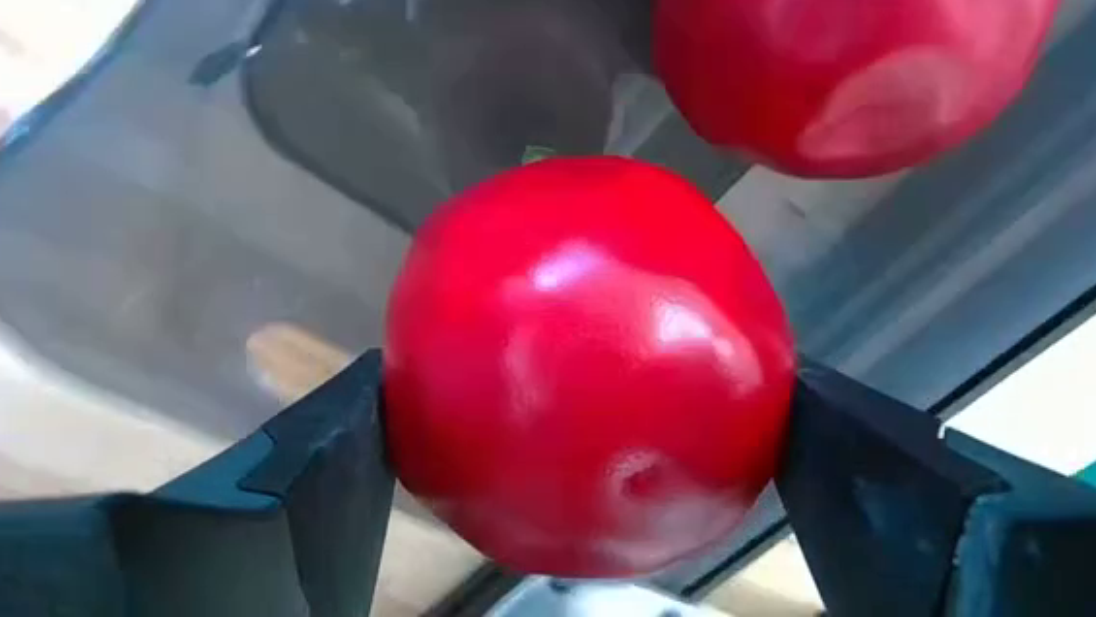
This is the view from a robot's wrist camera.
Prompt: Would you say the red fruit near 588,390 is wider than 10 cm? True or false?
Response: false

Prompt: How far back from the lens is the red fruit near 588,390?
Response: 81 mm from the camera.

